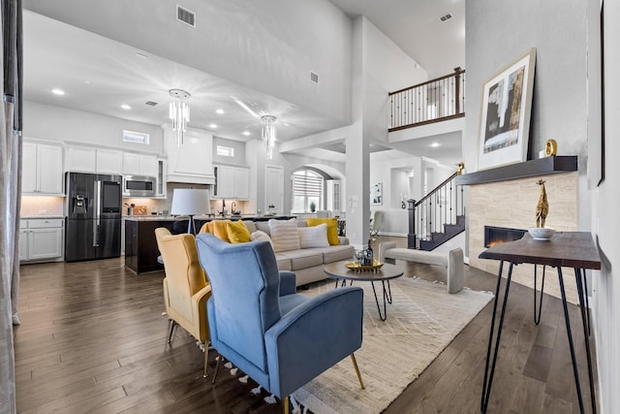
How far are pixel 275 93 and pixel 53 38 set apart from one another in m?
3.23

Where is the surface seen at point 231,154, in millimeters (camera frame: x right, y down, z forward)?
(-2450, -1624, 8938)

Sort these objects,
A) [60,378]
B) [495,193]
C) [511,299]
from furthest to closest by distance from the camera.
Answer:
[495,193]
[511,299]
[60,378]

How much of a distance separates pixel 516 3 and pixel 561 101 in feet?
6.20

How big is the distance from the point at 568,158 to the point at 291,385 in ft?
12.5

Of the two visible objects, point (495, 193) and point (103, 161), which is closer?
point (495, 193)

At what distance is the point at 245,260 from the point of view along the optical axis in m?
1.36

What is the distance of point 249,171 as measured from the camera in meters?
9.08

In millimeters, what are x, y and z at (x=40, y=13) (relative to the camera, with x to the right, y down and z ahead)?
(-3061, -2199, 3268)

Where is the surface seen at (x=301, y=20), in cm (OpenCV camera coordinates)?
(-18, -399, 618)

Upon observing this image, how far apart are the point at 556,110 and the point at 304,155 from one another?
7.56 metres

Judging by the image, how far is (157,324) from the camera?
2.77 meters

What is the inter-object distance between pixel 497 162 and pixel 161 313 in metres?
4.95

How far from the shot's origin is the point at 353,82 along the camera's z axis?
7.49 metres

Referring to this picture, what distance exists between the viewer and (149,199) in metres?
7.40

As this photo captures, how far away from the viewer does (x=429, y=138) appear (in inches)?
292

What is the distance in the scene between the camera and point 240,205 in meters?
9.24

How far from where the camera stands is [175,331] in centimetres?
264

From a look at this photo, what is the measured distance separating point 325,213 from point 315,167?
2234mm

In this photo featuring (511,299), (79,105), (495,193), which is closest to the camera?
(511,299)

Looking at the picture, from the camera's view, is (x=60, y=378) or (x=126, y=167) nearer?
(x=60, y=378)

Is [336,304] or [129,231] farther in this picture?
[129,231]

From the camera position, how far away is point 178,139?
211 inches
